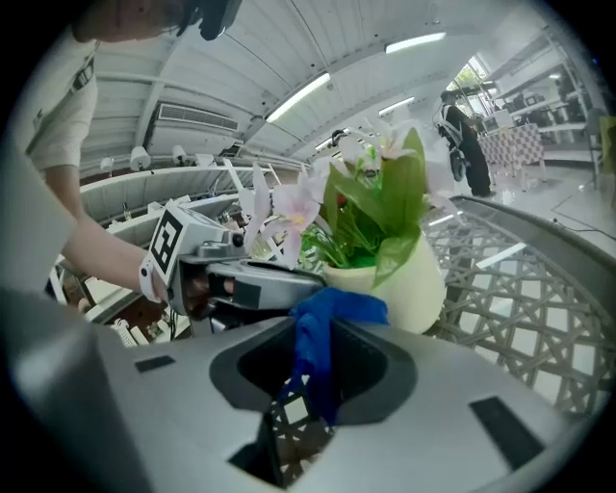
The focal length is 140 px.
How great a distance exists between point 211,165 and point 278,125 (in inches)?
78.94

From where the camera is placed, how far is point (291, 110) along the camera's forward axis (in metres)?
2.26

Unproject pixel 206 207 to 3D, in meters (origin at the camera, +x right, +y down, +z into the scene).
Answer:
(-1.097, -0.372, 1.280)

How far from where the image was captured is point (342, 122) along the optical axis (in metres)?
3.15

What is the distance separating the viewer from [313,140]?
138.12 inches

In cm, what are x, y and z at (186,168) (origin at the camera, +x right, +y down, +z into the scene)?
(-127.5, -75.2, 109.0)

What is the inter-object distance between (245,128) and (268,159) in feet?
3.13

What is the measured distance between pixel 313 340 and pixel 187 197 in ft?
5.74

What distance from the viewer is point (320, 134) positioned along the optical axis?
133.56 inches

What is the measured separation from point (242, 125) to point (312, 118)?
171.9cm

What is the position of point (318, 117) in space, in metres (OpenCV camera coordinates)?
(0.129, -3.053, 2.876)

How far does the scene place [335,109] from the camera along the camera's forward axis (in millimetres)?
2738

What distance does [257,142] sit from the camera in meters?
2.79

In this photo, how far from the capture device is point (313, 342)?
80 millimetres

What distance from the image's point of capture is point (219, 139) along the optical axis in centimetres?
171.7

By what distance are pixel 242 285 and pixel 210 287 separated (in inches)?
1.50

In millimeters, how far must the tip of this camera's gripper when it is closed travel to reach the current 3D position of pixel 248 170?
2345

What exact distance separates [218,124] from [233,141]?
0.47 m

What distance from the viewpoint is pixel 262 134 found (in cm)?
258.2
